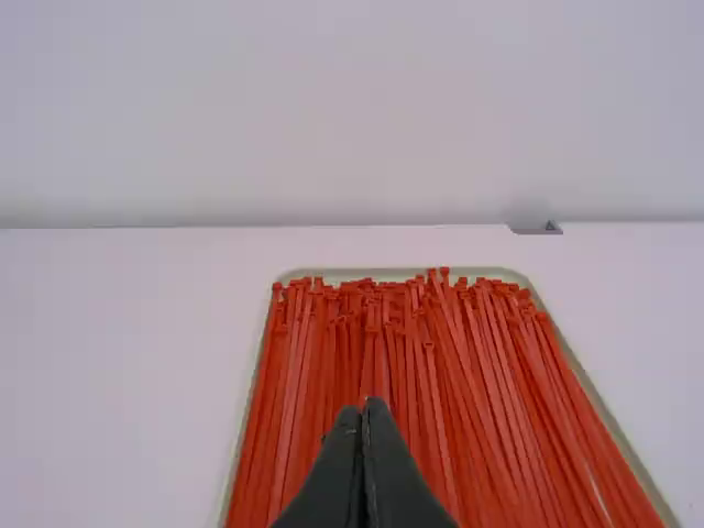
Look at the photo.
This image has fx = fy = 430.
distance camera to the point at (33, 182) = 21.1 inches
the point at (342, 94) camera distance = 19.8 inches
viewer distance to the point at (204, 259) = 19.0 inches
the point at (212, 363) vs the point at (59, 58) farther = The point at (59, 58)
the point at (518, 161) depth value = 21.9 inches
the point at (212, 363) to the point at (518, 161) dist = 17.4 inches
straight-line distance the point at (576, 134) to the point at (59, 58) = 24.1 inches
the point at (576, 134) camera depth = 21.3 inches
